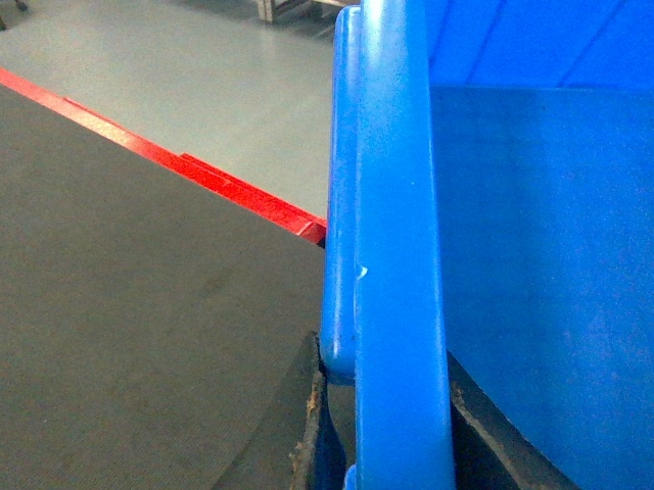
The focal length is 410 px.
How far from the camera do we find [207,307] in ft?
1.289

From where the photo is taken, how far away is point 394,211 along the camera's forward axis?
0.075 m

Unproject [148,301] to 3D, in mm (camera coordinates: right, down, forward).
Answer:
(-184, 45, 402)

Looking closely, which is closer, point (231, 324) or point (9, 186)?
point (231, 324)

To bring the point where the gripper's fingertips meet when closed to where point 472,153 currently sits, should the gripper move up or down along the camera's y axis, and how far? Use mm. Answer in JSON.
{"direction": "up", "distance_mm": 89}

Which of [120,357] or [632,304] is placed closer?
[632,304]

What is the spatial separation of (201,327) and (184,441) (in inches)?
4.03

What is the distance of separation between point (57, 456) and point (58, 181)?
1.242 feet

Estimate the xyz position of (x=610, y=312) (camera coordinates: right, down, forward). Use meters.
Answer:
(0.153, 0.032, 0.228)

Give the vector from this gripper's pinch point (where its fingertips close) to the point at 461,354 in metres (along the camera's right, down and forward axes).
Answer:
(0.058, 0.030, 0.119)

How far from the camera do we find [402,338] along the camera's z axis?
6.9 centimetres

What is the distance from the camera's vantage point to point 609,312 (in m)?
0.228

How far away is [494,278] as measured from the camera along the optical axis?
240mm

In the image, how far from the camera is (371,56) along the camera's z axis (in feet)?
0.300

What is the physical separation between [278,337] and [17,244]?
33.1cm

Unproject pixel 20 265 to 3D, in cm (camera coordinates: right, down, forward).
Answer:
(-33.8, 1.0, 43.8)

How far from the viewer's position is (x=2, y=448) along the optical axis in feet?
1.004

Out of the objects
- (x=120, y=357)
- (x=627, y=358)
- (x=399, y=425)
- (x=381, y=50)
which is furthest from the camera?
(x=120, y=357)

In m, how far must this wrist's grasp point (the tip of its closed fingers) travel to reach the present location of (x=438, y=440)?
0.037

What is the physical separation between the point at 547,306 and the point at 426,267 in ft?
0.621

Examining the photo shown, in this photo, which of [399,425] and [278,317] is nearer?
[399,425]

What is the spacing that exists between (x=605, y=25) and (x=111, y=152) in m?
0.578

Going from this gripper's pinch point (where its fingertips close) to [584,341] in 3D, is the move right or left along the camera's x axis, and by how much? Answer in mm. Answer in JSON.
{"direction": "right", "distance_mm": 124}

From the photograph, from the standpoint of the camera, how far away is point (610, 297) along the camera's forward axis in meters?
0.231

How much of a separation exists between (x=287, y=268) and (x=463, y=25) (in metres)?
0.267

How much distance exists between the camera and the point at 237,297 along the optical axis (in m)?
0.400

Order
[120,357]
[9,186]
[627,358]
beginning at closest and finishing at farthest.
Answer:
[627,358]
[120,357]
[9,186]
